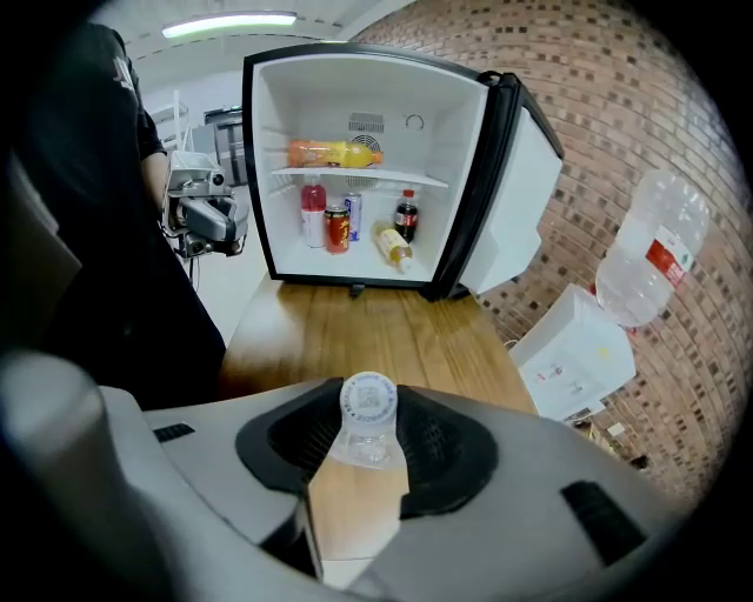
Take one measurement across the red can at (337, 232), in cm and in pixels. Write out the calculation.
Physical span ≈ 11.8 cm
Opposite edges: (337, 206), (337, 253)
Apparent span = 253 - 206 = 47 px
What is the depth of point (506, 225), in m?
0.307
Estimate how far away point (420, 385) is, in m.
0.290
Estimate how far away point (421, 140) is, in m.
0.375
